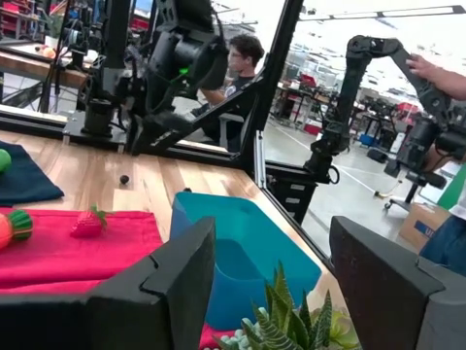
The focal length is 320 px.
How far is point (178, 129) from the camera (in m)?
0.472
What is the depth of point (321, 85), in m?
4.389
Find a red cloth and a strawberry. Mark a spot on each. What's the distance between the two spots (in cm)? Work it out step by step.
Red cloth: pixel (55, 262), depth ≈ 32.7 cm
Strawberry: pixel (89, 227), depth ≈ 38.8 cm
Difference across the image ≈ 2.9 cm
Depth difference = 38.8 − 32.7 = 6.1 cm
Straight-line distance = √(difference across the image² + depth difference²) = √(2.9² + 6.1²) = 6.8 cm
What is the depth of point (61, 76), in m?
1.653
